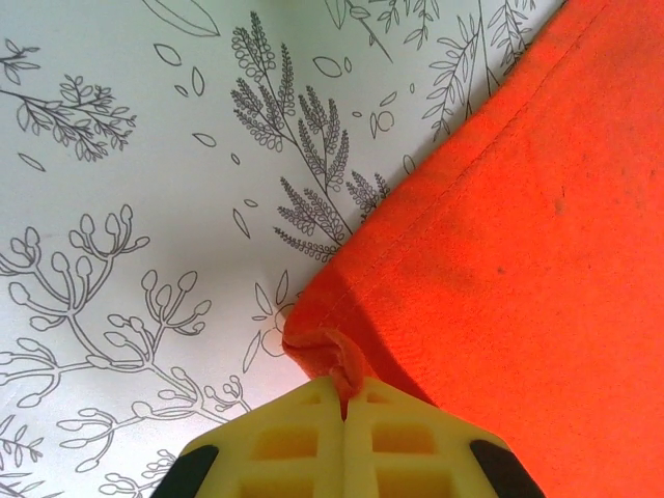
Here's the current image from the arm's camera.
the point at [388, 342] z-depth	132 millimetres.
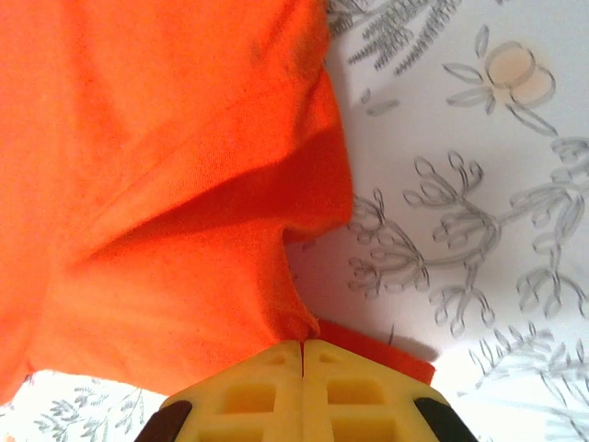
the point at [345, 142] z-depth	111 millimetres.
